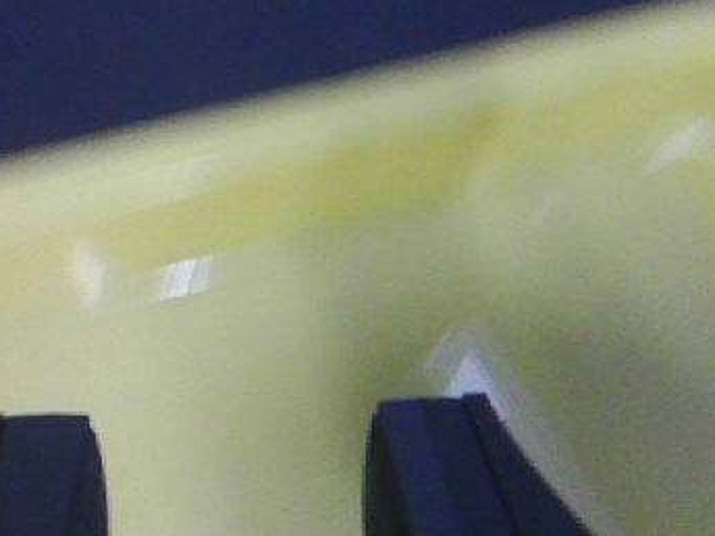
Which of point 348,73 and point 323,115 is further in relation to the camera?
point 348,73

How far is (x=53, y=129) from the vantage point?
26.3cm

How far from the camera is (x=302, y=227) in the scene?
279 mm

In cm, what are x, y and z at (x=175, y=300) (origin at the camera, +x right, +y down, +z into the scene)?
(-4.6, 0.8, 25.8)

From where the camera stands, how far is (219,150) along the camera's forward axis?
0.804 feet

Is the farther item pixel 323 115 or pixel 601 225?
pixel 601 225

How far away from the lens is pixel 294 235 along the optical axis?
0.277 metres

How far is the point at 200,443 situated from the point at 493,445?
0.162 meters

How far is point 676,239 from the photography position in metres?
0.319

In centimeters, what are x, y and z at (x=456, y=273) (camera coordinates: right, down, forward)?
(2.7, 0.1, 29.1)

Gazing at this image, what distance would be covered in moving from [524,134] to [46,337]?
14.7cm

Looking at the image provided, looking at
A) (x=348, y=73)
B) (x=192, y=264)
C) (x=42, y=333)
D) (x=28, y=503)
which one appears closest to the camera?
(x=28, y=503)

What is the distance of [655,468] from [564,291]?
52 mm

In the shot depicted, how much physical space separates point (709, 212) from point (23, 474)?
274mm

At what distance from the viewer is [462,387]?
0.278 meters

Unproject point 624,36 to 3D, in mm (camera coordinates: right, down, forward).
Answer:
(75, -66, 301)

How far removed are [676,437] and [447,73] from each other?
116 millimetres

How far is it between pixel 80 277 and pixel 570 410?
0.135 meters

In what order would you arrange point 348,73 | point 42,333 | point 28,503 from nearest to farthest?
point 28,503, point 42,333, point 348,73

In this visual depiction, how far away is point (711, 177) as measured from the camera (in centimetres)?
33.1

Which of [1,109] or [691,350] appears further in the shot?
[691,350]

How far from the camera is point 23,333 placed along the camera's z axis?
0.789 ft

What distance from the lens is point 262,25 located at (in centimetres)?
30.0
